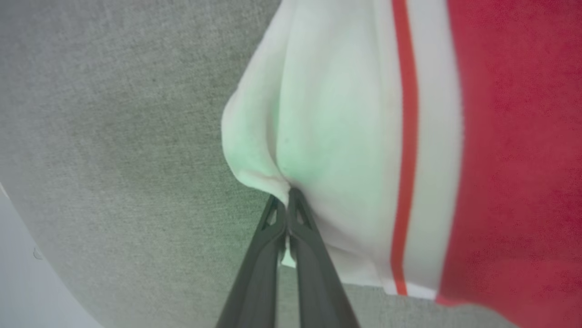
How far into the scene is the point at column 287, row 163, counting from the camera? 8.9 centimeters
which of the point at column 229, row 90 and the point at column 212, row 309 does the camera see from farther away The point at column 212, row 309
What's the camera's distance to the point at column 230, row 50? 8.6 centimeters
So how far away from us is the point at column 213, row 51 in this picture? 8.8 centimeters
